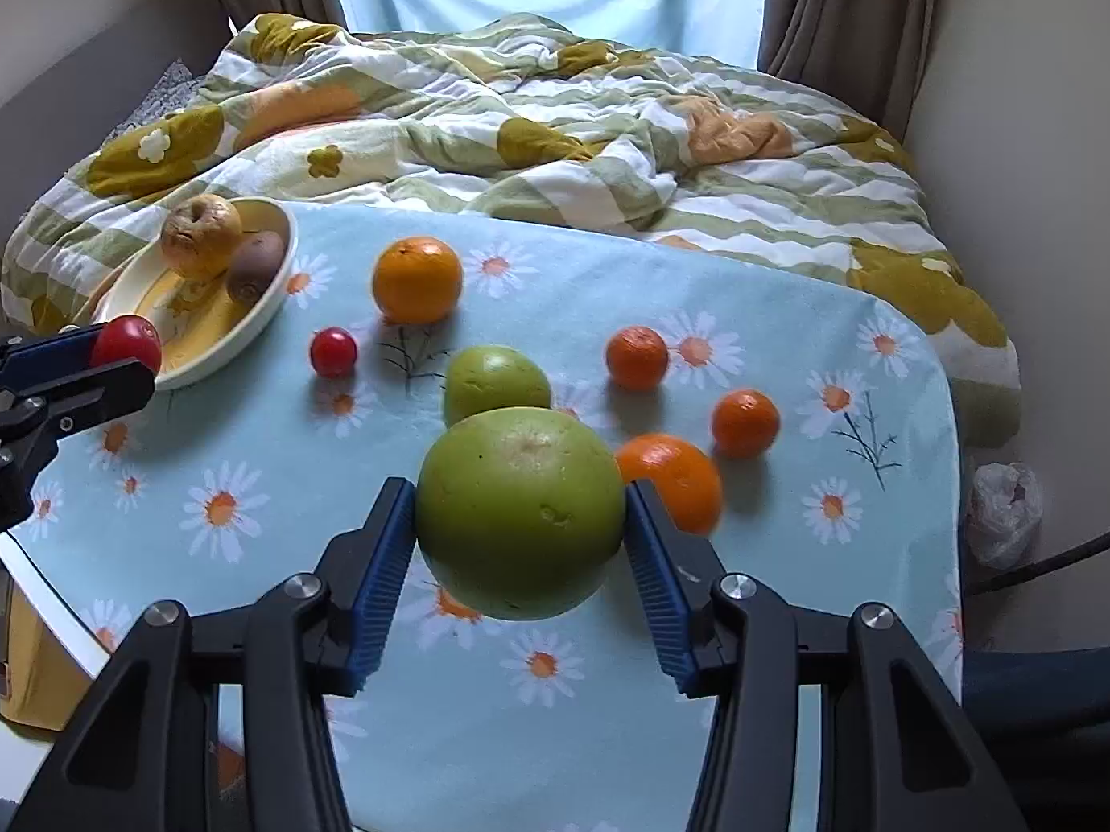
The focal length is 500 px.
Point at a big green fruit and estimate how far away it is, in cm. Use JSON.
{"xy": [521, 505], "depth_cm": 9.8}
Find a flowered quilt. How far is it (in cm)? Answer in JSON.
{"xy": [516, 117], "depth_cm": 72.7}
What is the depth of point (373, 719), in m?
0.182
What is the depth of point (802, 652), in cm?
6.1
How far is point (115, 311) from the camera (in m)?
0.321
